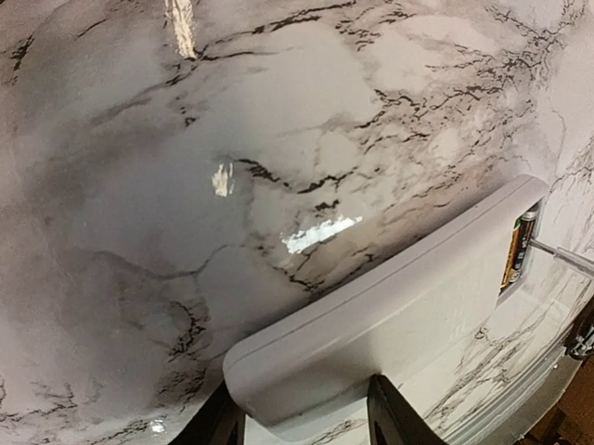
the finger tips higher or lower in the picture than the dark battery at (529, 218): lower
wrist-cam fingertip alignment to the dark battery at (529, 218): right: 8.4 centimeters / up: 5.1 centimeters
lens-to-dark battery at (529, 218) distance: 9.6 centimeters
